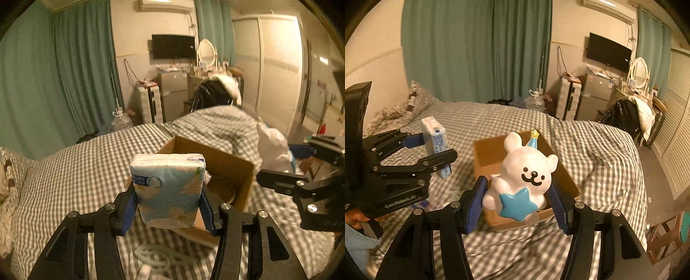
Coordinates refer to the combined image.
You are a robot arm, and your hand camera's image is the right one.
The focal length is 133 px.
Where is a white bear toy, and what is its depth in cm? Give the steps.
Pixel: (526, 174)
Edge pixels: (499, 171), (548, 190)
Size in pixels = sqrt((548 - 499)^2 + (190 - 171)^2) = 53 px
Actual size ≈ 3.7 cm
Distance = focal length * actual size / size in pixels = 133 * 3.7 / 53 = 9.3 cm
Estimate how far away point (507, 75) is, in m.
2.002
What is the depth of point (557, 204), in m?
0.079
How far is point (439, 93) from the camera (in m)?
1.045
